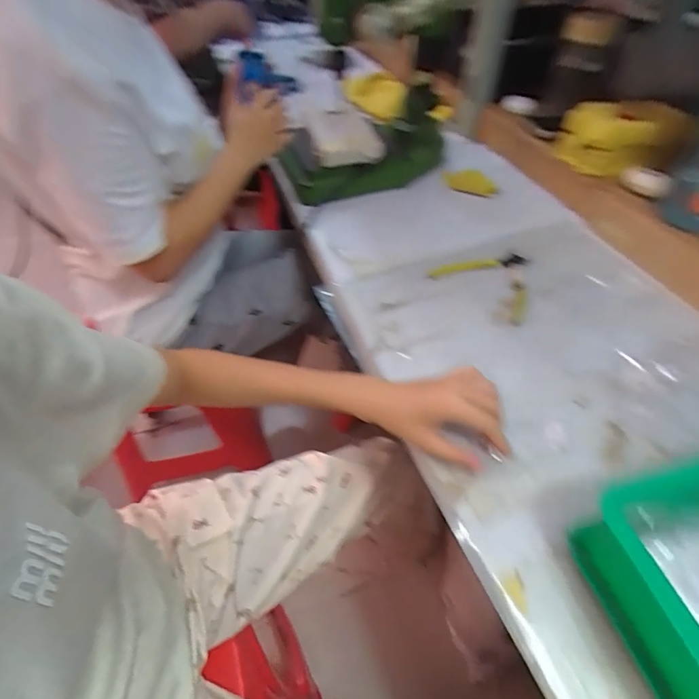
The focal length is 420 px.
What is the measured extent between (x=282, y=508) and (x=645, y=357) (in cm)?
47.6

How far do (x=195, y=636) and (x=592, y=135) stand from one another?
0.88 meters

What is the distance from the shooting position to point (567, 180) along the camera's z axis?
70.2 cm

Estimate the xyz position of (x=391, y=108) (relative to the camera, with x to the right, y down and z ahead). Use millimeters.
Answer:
(93, -527, 912)

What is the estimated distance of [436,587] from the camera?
969 mm

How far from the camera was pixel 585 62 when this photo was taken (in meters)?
0.73

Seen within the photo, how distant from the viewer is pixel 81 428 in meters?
0.34

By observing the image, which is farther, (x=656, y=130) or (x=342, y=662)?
(x=342, y=662)

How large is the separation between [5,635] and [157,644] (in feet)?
0.67

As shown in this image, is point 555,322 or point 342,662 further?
point 342,662

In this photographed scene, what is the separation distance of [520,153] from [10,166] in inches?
30.10

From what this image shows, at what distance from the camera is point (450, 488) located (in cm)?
37.6

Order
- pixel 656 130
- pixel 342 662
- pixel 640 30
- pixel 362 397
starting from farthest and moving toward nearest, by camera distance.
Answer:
pixel 342 662
pixel 640 30
pixel 656 130
pixel 362 397

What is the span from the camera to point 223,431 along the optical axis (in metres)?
0.89

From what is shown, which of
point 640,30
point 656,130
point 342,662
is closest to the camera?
point 656,130

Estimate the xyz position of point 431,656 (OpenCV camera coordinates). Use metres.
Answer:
(0.178, 0.669, 0.910)

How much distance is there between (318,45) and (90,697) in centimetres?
150.4

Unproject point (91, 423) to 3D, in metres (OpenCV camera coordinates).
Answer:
(-0.214, 0.062, 0.346)

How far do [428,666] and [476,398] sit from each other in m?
0.83

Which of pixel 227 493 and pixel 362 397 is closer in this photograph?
pixel 362 397

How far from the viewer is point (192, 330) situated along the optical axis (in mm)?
685

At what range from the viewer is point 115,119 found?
0.43m

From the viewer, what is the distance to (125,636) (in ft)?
1.17
